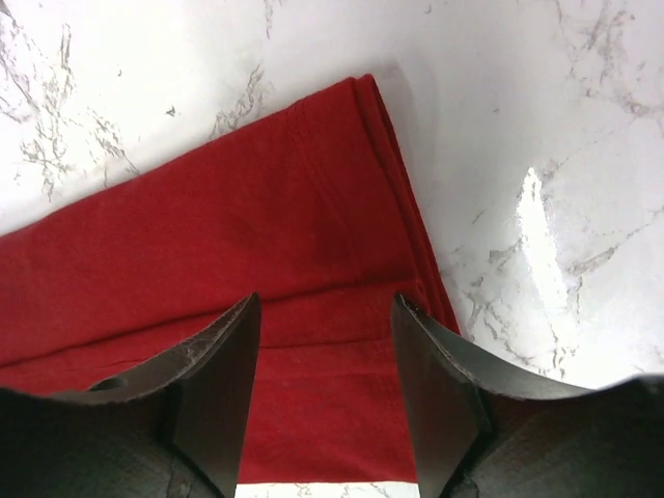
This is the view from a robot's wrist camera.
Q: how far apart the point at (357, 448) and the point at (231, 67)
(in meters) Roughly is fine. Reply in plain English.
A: The point at (357, 448) and the point at (231, 67) sit about 0.18 m from each other.
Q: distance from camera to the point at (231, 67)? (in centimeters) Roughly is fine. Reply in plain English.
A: The depth of the point at (231, 67) is 16 cm.
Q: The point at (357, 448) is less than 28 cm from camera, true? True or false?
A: True
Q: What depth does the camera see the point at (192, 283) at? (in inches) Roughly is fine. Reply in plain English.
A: The depth of the point at (192, 283) is 7 in.
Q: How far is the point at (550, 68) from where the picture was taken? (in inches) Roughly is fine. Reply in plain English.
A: From the lens, the point at (550, 68) is about 5 in away.
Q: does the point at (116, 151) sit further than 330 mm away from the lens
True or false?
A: False
